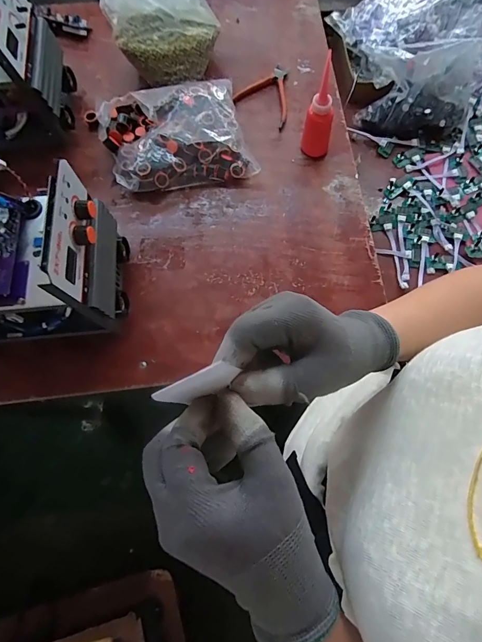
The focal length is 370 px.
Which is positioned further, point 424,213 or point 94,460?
point 94,460

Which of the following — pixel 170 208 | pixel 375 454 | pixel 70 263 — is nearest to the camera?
pixel 375 454

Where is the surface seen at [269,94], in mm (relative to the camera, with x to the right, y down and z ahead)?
(55, -420, 668)

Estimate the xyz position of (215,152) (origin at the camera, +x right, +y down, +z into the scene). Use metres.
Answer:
(-0.039, -0.274, 0.598)

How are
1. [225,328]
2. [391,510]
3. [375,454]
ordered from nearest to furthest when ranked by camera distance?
[391,510]
[375,454]
[225,328]

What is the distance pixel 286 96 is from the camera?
66.7 cm

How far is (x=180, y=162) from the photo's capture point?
0.593m

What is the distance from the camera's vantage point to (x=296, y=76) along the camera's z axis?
0.685 meters

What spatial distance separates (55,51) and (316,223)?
52.1 cm

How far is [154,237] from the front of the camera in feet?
1.977

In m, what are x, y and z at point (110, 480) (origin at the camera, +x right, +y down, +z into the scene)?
(-0.403, 0.497, 1.200)

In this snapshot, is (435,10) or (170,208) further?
(435,10)

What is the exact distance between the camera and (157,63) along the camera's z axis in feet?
2.100

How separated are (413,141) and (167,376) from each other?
672mm

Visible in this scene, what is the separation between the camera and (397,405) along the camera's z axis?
0.802ft

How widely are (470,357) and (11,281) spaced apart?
46.4cm

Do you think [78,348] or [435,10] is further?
[435,10]

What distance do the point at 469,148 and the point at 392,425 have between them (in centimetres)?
73.6

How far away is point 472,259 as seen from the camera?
64.1cm

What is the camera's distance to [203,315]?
557 millimetres

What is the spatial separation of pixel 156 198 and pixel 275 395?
19.52 inches

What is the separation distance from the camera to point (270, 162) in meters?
0.620

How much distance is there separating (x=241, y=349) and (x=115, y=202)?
0.502m
